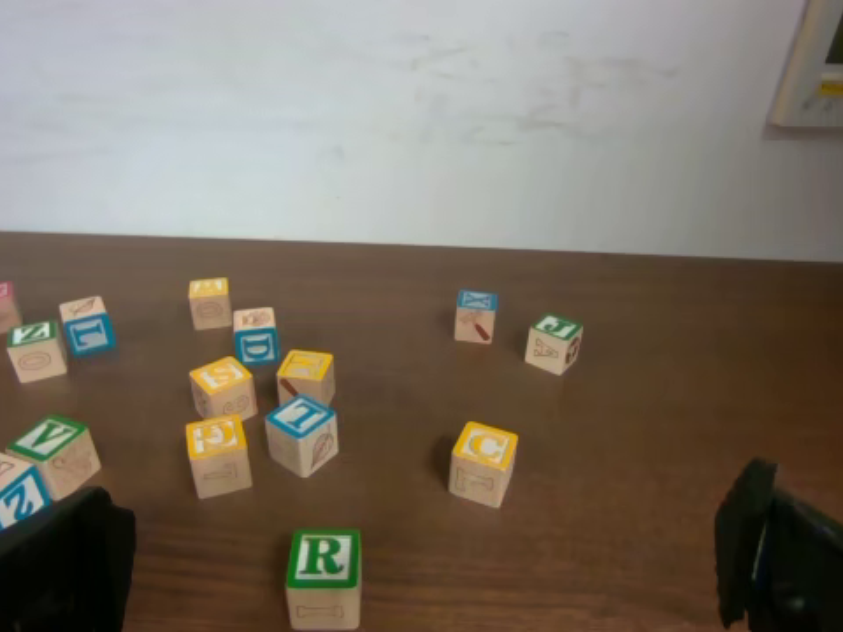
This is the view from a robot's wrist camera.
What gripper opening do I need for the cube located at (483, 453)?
1.3in.
